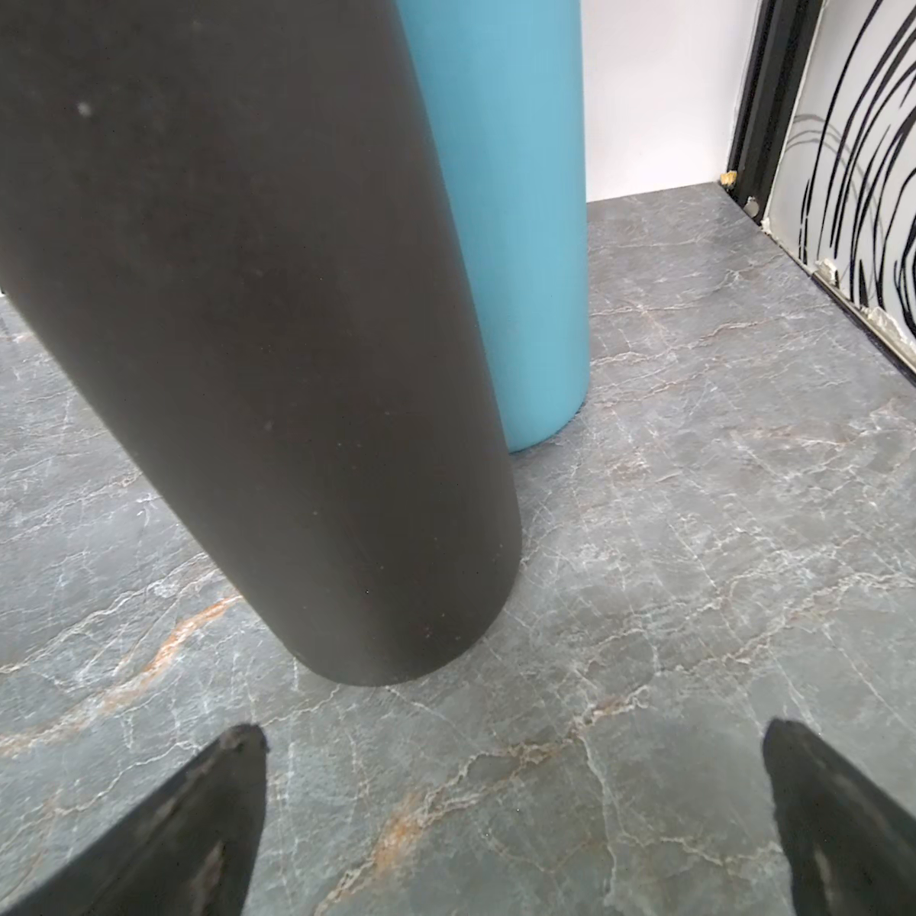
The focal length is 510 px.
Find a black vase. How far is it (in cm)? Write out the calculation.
Location: (243, 356)
Edge pixels: (67, 375), (422, 102)
Size in the image = √((422 - 67)² + (375 - 102)²) = 448 px
Actual size ≈ 8.3 cm
Depth = focal length · actual size / size in the image = 510 · 8.3 / 448 = 9.4 cm
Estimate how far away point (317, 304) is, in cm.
9.2
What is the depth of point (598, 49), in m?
0.371
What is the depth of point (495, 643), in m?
0.188
